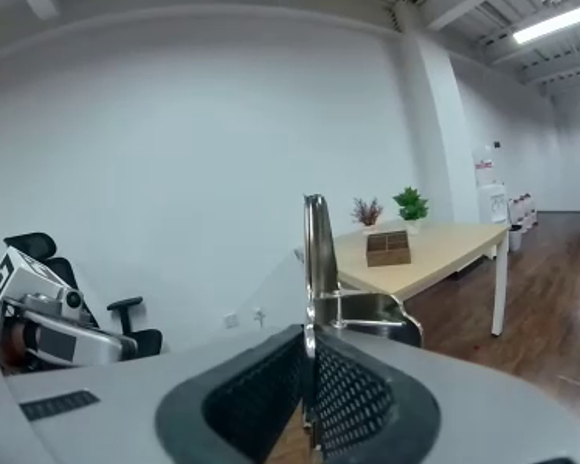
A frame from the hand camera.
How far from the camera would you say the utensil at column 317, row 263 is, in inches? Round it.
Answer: about 5 in
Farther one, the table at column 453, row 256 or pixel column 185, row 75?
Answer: pixel column 185, row 75
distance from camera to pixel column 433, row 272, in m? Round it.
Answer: about 0.79 m
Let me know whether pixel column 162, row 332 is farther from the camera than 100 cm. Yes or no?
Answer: yes
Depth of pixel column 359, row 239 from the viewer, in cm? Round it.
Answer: about 152 cm
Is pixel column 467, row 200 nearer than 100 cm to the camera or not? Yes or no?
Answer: no
